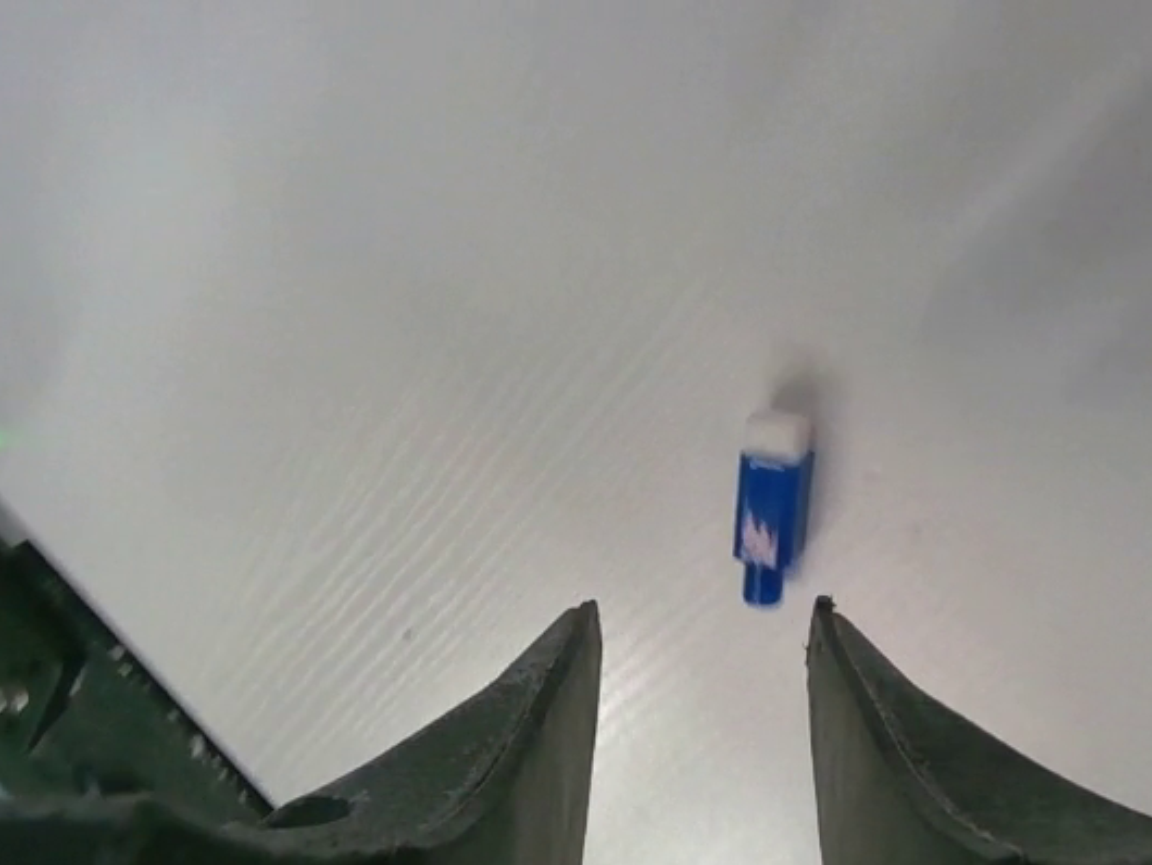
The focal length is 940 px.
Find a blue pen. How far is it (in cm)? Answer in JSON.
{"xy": [779, 440], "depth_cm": 18.8}
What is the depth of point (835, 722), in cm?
11.0
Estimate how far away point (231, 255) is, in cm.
24.0
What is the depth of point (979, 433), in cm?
17.9
